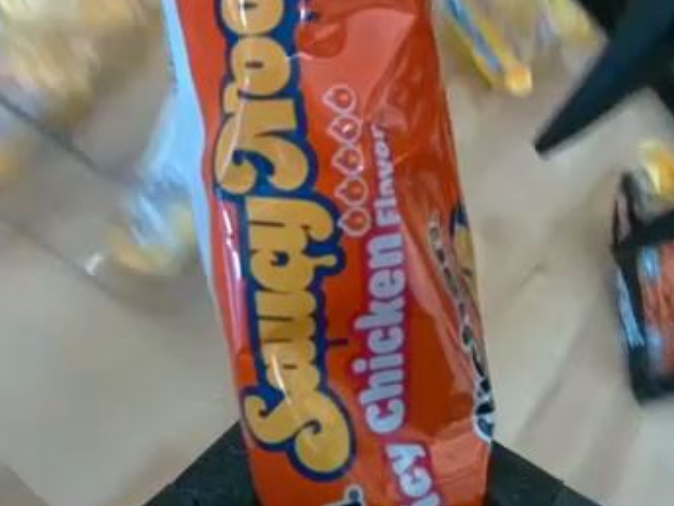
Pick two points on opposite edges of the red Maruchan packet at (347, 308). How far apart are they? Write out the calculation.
True span ≈ 3.0 cm
Edge pixels: (225, 329), (474, 287)
Span in the image = sqrt((474 - 225)^2 + (329 - 287)^2) = 253 px
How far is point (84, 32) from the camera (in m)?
0.254
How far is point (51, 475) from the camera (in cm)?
23.2
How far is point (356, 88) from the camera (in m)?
0.069
